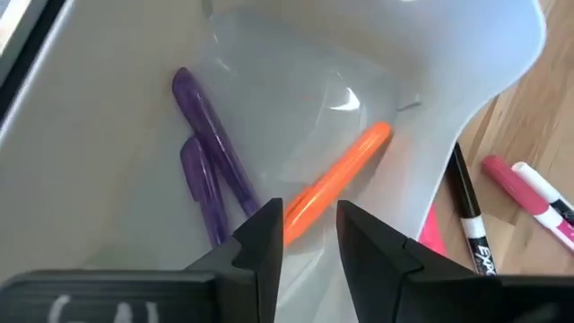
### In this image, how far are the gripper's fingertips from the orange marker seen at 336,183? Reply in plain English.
48 mm, roughly.

